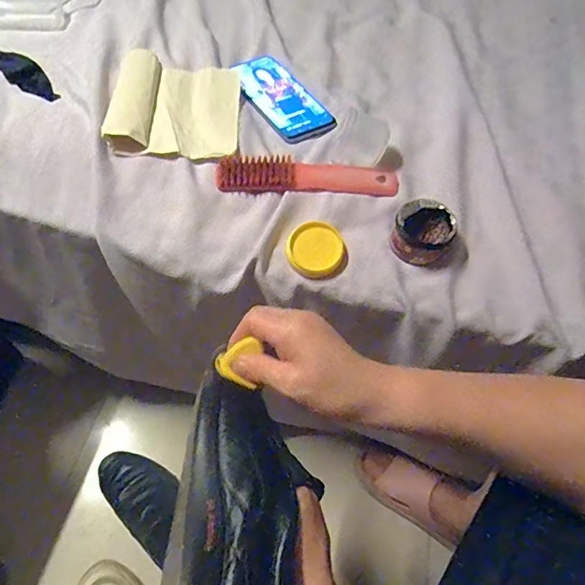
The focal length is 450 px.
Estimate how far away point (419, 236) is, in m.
0.42
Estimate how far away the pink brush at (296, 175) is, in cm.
47.7
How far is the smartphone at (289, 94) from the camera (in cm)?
56.3
